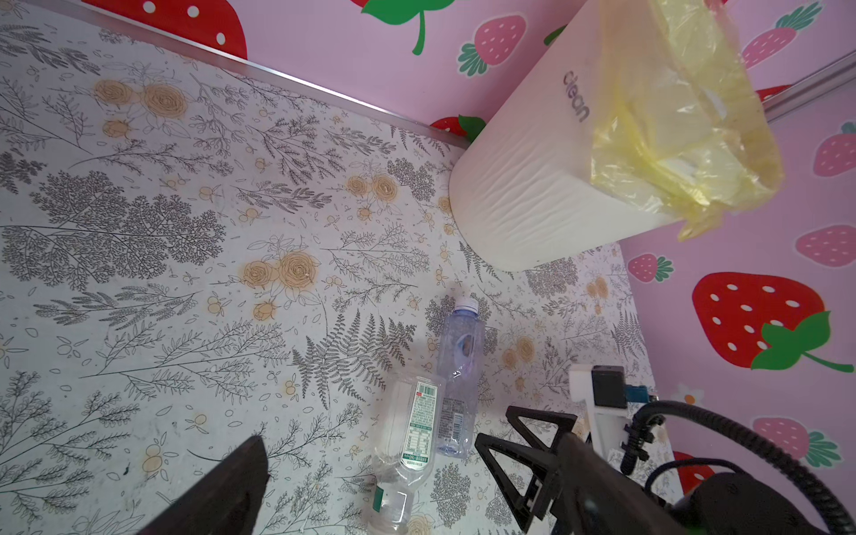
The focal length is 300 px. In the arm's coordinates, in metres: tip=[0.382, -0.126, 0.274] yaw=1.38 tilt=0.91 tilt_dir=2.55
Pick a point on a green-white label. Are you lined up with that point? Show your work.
Green-white label: at (413, 426)
Going straight down, the gripper lands at: (299, 417)
Offset right in the image ≈ 0.104 m
Offset up in the image ≈ -0.010 m
Image right, in the arm's axes = (cos(yaw), sin(yaw)) = (cos(1.38), sin(1.38)) = (0.190, 0.982)
Image up, in the arm's axes = (-sin(yaw), cos(yaw)) = (-0.982, 0.190)
Move = offset right × image right + offset up × image up = 0.104 × (0.190, 0.982) + (-0.010) × (-0.982, 0.190) = (0.030, 0.100) m
Target = tip + move = (0.382, -0.126) + (0.030, 0.100) = (0.412, -0.026) m
Distance to move = √(0.030² + 0.100²) = 0.104 m
Lined up (within 0.02 m)? 0.104 ≥ 0.02, so no
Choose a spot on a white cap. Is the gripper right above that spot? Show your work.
White cap: at (467, 305)
Going straight down, the gripper lands at: (299, 417)
Offset right in the image ≈ 0.193 m
Offset up in the image ≈ 0.125 m
Image right, in the arm's axes = (cos(yaw), sin(yaw)) = (cos(1.38), sin(1.38)) = (0.190, 0.982)
Image up, in the arm's axes = (-sin(yaw), cos(yaw)) = (-0.982, 0.190)
Move = offset right × image right + offset up × image up = 0.193 × (0.190, 0.982) + 0.125 × (-0.982, 0.190) = (-0.086, 0.213) m
Target = tip + move = (0.382, -0.126) + (-0.086, 0.213) = (0.296, 0.087) m
Distance to move = √((-0.086)² + 0.213²) = 0.230 m
Lined up (within 0.02 m)? 0.230 ≥ 0.02, so no
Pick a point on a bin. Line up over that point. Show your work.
Bin: at (523, 185)
Going straight down, the gripper lands at: (299, 417)
Offset right in the image ≈ 0.205 m
Offset up in the image ≈ 0.237 m
Image right, in the arm's axes = (cos(yaw), sin(yaw)) = (cos(1.38), sin(1.38)) = (0.190, 0.982)
Image up, in the arm's axes = (-sin(yaw), cos(yaw)) = (-0.982, 0.190)
Move = offset right × image right + offset up × image up = 0.205 × (0.190, 0.982) + 0.237 × (-0.982, 0.190) = (-0.194, 0.246) m
Target = tip + move = (0.382, -0.126) + (-0.194, 0.246) = (0.188, 0.120) m
Distance to move = √((-0.194)² + 0.246²) = 0.313 m
Lined up before the move (within 0.02 m)? 0.313 ≥ 0.02, so no
